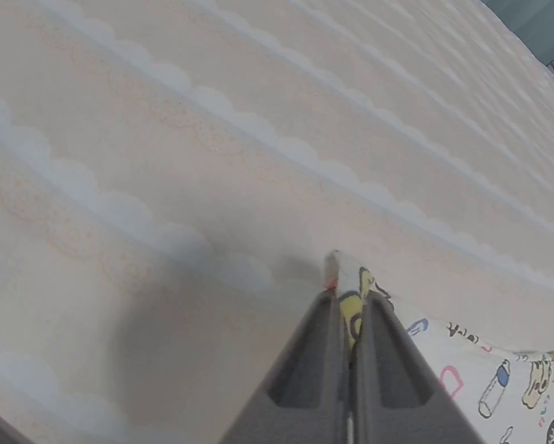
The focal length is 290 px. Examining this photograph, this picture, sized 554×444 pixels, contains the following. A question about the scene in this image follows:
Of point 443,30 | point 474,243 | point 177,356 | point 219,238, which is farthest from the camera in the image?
point 443,30

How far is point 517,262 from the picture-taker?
0.691ft

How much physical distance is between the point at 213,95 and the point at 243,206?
0.069 meters

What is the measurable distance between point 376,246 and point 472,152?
0.567ft

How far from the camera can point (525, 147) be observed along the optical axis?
11.92 inches

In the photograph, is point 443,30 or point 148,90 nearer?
point 148,90

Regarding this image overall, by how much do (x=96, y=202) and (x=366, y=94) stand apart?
197 millimetres

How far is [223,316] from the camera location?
0.425 ft

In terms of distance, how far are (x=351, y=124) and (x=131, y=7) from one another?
0.575 ft

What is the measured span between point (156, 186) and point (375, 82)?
0.626 feet

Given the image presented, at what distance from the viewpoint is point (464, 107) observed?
270mm

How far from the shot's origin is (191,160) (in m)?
0.146

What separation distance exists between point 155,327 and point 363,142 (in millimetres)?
163

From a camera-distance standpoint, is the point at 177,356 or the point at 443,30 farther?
the point at 443,30

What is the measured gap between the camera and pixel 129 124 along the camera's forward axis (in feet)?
0.458

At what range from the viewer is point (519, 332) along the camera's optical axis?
183 millimetres

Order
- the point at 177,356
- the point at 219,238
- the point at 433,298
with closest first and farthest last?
1. the point at 177,356
2. the point at 219,238
3. the point at 433,298

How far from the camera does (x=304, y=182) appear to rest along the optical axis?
0.540ft

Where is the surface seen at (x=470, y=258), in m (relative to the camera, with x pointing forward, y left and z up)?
(0.191, -0.140, -0.034)

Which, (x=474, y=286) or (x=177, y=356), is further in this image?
(x=474, y=286)

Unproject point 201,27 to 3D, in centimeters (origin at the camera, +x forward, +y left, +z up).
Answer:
(17.4, 5.8, 12.7)

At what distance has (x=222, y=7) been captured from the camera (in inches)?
7.36

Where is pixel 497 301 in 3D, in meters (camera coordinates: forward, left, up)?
(0.186, -0.161, -0.071)
